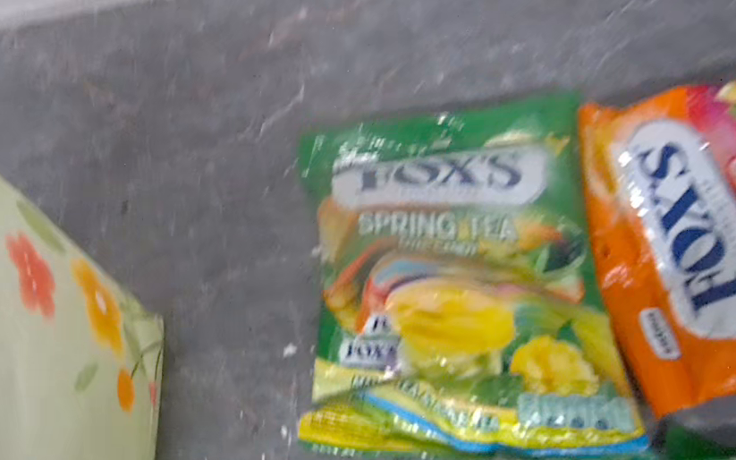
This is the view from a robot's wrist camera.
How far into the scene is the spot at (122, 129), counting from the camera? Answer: About 38.4 centimeters.
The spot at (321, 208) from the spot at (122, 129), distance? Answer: About 16.5 centimeters.
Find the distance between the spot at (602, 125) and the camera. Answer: About 31.6 centimeters.
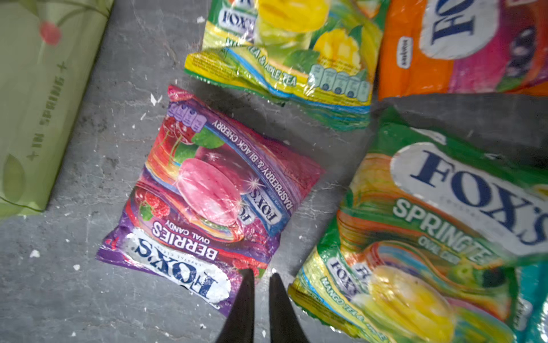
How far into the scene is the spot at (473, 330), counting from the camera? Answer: About 11.5 centimeters.
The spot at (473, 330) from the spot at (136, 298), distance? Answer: About 26.7 centimeters.
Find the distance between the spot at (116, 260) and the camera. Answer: About 16.5 centimeters.
